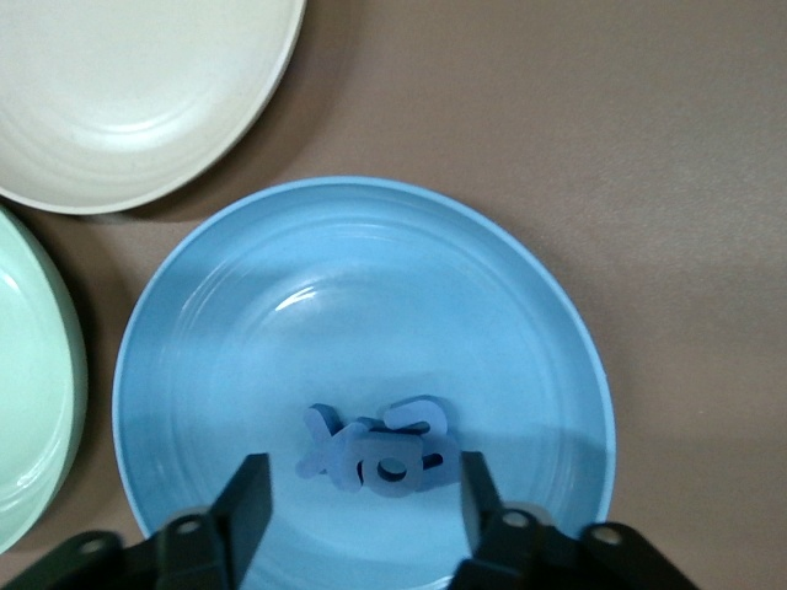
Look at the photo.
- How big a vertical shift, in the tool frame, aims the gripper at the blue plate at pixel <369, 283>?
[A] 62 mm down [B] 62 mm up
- B
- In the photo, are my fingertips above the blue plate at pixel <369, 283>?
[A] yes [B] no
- B
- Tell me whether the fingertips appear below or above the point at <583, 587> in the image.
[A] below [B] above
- B
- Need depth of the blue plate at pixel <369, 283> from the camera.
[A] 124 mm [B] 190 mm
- B
